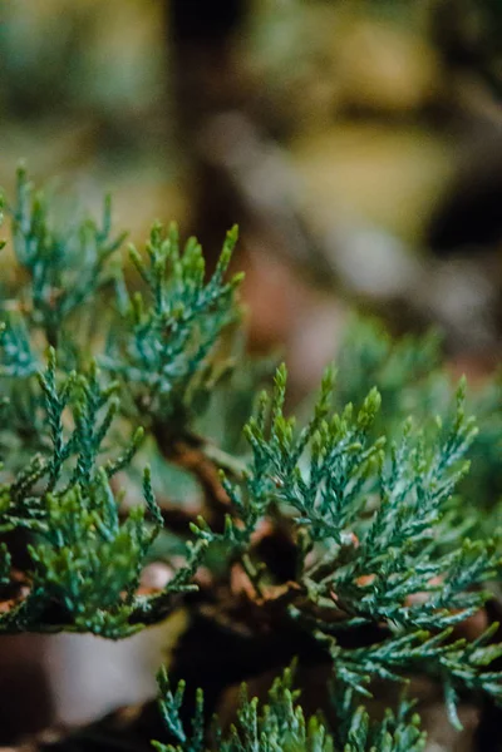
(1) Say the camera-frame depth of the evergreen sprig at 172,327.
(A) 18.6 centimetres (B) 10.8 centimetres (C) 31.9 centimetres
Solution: C
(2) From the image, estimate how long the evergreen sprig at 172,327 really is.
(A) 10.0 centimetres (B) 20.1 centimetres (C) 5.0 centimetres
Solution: C
